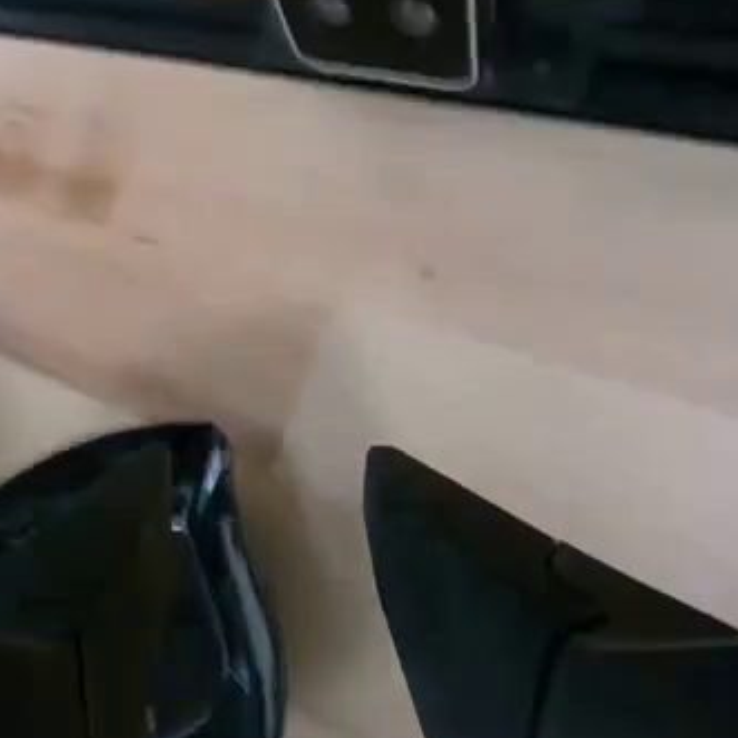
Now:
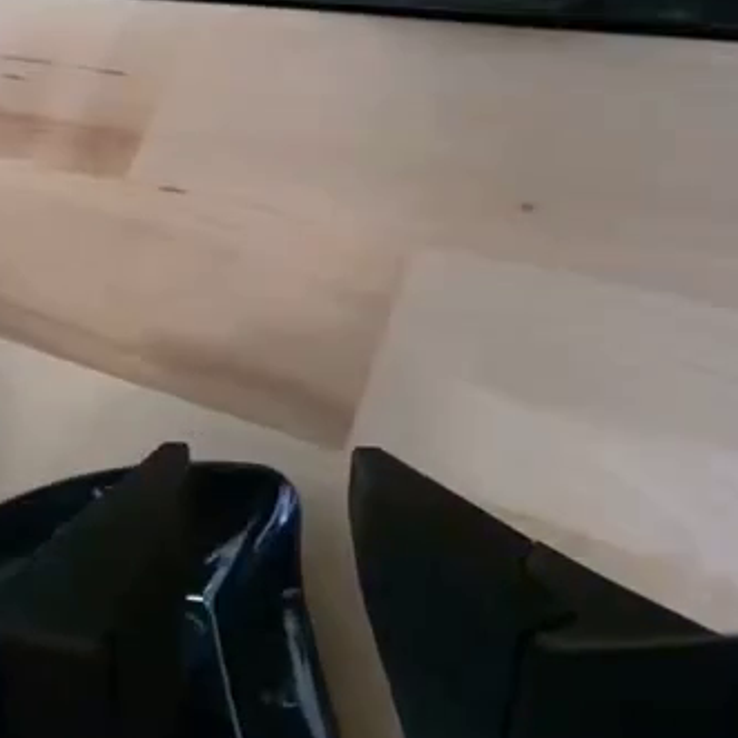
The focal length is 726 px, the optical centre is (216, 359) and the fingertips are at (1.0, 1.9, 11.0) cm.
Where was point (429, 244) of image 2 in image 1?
[347, 300]
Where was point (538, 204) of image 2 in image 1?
[436, 267]
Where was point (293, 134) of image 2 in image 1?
[243, 194]
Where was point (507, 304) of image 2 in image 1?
[405, 355]
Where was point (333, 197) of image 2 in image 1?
[273, 253]
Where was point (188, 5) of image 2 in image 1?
[162, 63]
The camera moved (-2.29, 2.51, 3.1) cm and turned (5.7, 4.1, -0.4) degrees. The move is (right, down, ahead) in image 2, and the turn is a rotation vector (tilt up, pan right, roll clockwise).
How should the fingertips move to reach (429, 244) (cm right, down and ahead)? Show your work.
Match in image 1: (347, 300)
Lens distortion: small
With the camera's turn undone = (347, 300) rotated by (-5.7, -4.1, 0.4) degrees = (294, 373)
Parallax in x = 294 - 429 = -135 px
Pixels from centre = 294 - 216 = 78 px
Depth = (focal length * move right - pixels from centre * move ahead) / parallax = (726 * (-2.29) - 78 * 3.1) / (-135) = (-1662.54 - 241.8) / (-135) = -1904.34 / (-135) = 14.1 cm
Right of the camera = (x - centre x) * depth / focal length = (429 - 216) * 14.1 / 726 = 4.1 cm
Down from the camera = (y - centre y) * depth / focal length = (244 - 359) * 14.1 / 726 = -2.2 cm
From the fingertips = (right, down, depth) - fingertips = (4.1, -2.2, 14.1) - (1.0, 1.9, 11.0) = (3.1, -4.1, 3.1) cm
Between the fingers? no
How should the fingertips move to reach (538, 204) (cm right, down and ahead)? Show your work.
Match in image 1: (436, 267)
Lens distortion: small
With the camera's turn undone = (436, 267) rotated by (-5.7, -4.1, 0.4) degrees = (379, 342)
Parallax in x = 379 - 538 = -159 px
Pixels from centre = 379 - 216 = 163 px
Depth = (focal length * move right - pixels from centre * move ahead) / parallax = (726 * (-2.29) - 163 * 3.1) / (-159) = (-1662.54 - 505.3) / (-159) = -2167.84 / (-159) = 13.6 cm
Right of the camera = (x - centre x) * depth / focal length = (538 - 216) * 13.6 / 726 = 6.0 cm
Down from the camera = (y - centre y) * depth / focal length = (204 - 359) * 13.6 / 726 = -2.9 cm
From the fingertips = (right, down, depth) - fingertips = (6.0, -2.9, 13.6) - (1.0, 1.9, 11.0) = (5.0, -4.8, 2.6) cm
Between the fingers? no
